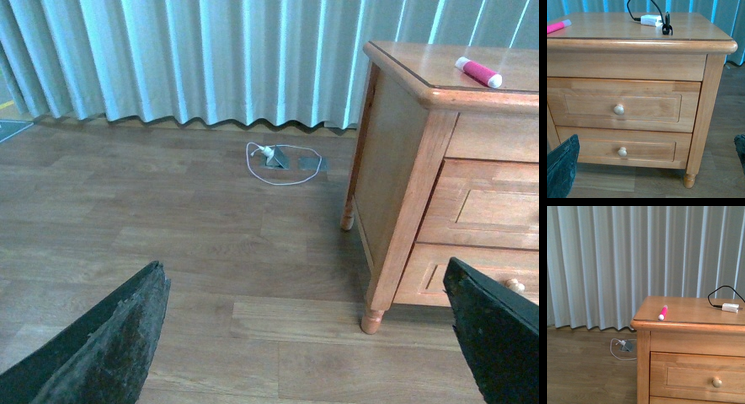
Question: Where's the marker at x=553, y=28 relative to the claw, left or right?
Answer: Left

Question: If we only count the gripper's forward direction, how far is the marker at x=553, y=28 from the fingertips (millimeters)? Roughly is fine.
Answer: About 387 millimeters

